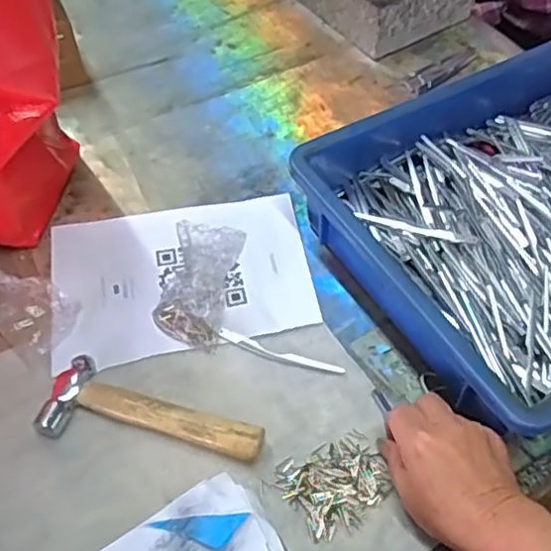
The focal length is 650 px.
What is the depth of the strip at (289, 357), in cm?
51.2
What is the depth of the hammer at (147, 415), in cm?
46.5
